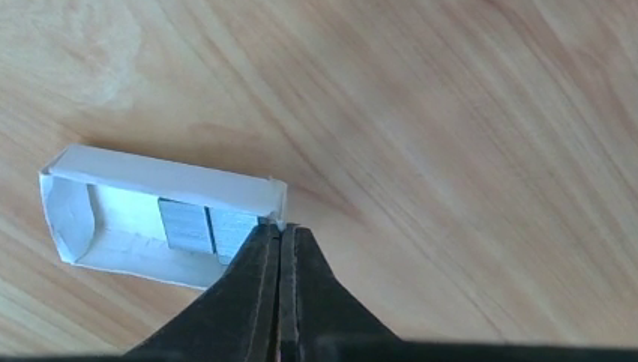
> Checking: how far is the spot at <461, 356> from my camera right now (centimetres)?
It's about 3.5 centimetres away.
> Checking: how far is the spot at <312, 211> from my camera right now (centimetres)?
It's about 17.9 centimetres away.
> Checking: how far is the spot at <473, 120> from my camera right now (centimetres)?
It's about 17.1 centimetres away.
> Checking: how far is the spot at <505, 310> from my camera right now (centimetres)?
It's about 21.0 centimetres away.
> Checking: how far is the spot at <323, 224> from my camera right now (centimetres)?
It's about 18.2 centimetres away.
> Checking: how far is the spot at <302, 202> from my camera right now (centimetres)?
It's about 17.7 centimetres away.
